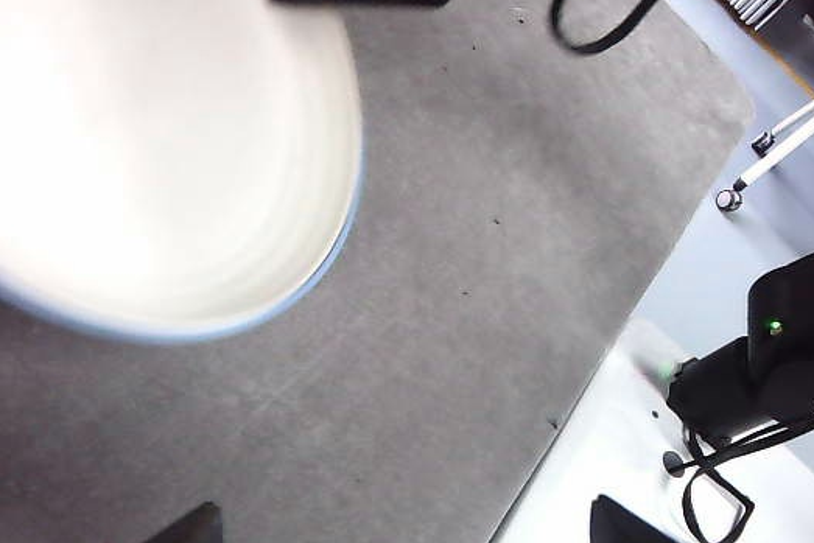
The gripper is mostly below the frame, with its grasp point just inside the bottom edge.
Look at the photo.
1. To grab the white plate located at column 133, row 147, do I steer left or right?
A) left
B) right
A
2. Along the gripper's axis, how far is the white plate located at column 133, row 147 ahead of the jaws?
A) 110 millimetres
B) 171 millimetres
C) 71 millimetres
B
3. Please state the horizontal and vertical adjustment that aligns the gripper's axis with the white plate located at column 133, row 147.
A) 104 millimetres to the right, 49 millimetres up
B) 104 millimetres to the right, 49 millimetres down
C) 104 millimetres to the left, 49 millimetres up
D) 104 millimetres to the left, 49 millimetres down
C
